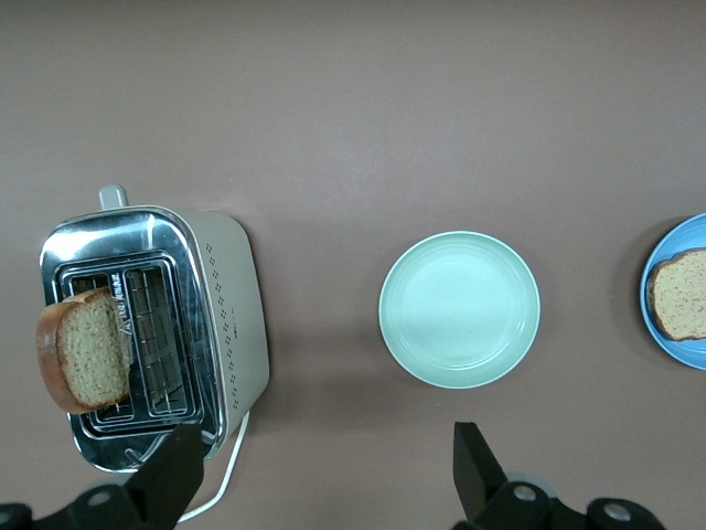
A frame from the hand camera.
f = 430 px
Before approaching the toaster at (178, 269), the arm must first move 150 mm to the left and 43 mm up.
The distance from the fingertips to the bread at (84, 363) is 304 mm.
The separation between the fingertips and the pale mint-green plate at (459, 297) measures 407 mm.
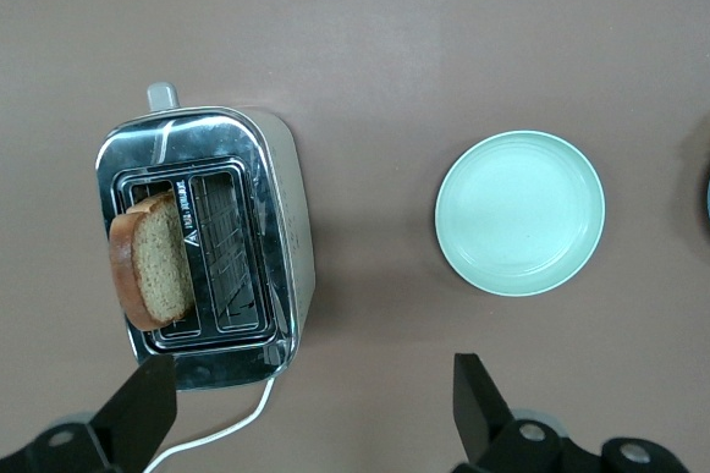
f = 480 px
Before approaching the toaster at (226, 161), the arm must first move 89 mm to the left and 61 mm up.
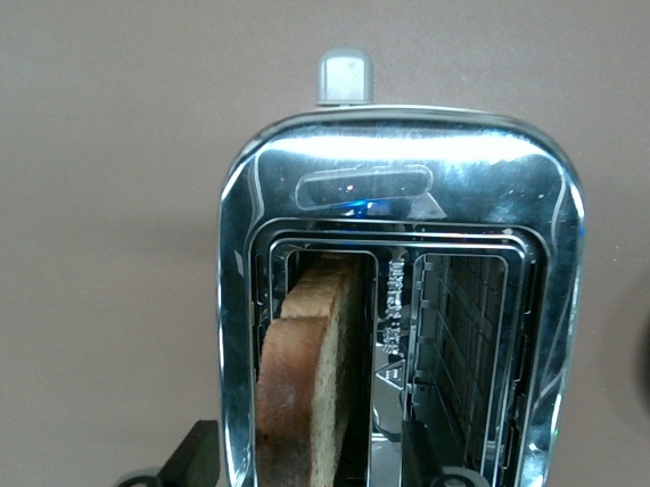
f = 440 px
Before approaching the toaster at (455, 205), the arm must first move 55 mm to the right and 87 mm up.
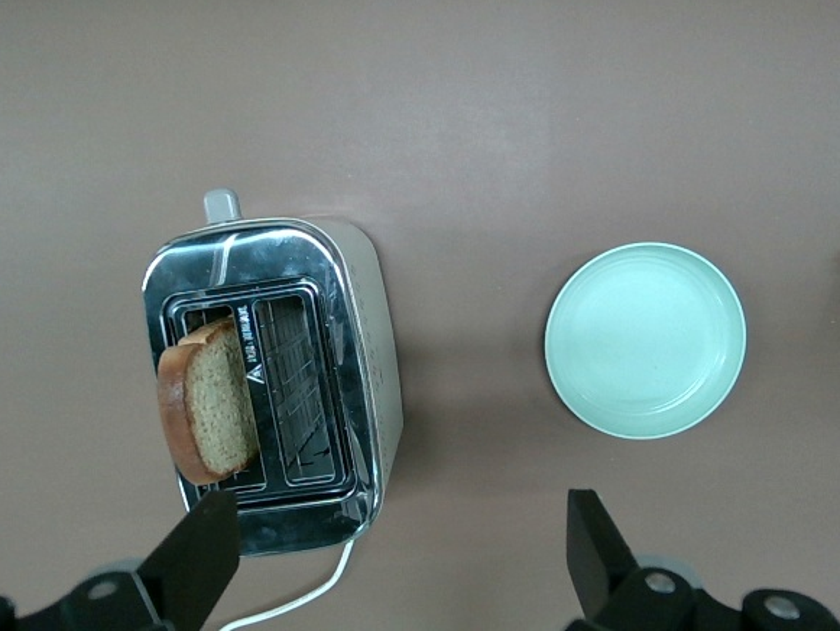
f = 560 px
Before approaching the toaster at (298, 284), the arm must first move 89 mm to the left and 46 mm up.
